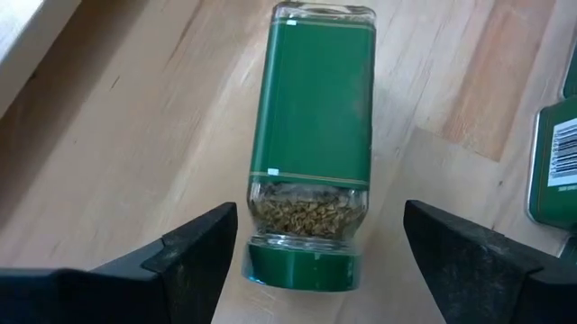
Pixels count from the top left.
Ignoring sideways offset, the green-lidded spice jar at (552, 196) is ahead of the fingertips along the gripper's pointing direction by 12 mm.
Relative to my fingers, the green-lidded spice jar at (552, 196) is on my right.
